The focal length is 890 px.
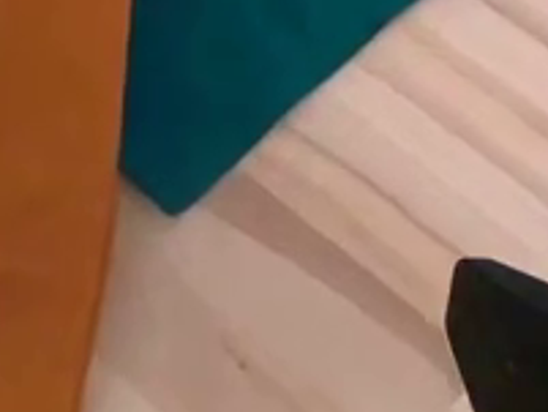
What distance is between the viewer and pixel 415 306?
355 millimetres

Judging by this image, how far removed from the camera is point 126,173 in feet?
1.154

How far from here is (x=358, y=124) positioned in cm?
36.4

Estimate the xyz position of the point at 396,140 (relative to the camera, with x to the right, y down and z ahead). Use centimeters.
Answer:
(4.7, -2.6, 36.4)

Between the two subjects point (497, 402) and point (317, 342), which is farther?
point (317, 342)

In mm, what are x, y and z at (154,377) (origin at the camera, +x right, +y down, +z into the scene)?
(-47, 66, 345)

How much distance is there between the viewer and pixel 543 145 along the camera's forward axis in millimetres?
367

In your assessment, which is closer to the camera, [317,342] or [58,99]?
[58,99]

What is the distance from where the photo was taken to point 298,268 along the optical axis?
0.354 metres

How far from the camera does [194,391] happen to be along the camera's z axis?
346 millimetres

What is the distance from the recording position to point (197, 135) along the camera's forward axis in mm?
356

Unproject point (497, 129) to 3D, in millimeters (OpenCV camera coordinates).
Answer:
(85, -31, 367)

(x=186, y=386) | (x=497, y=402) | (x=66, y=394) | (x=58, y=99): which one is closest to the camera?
(x=497, y=402)

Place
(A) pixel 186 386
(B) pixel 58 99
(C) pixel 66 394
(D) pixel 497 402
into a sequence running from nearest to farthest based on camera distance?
(D) pixel 497 402 → (B) pixel 58 99 → (C) pixel 66 394 → (A) pixel 186 386

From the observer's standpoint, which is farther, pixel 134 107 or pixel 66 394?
pixel 134 107

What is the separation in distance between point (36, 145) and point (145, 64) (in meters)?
0.085

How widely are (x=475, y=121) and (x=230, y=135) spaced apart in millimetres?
96

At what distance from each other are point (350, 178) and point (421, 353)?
0.071 m

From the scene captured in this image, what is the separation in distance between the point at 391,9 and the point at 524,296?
282 millimetres

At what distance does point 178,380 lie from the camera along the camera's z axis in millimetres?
346

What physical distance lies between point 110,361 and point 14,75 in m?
0.124

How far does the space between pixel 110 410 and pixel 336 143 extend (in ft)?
0.451

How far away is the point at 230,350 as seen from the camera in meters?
0.349
